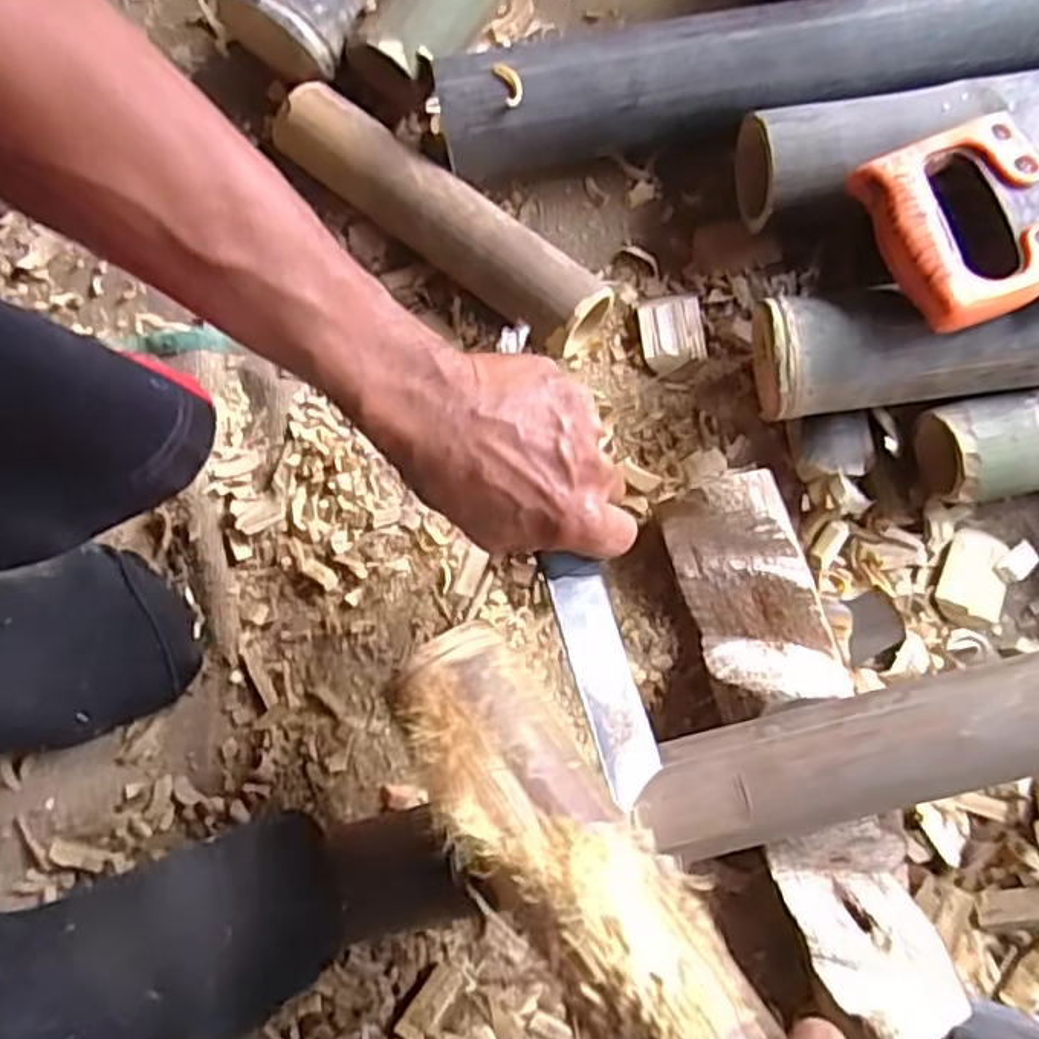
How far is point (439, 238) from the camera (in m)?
0.530
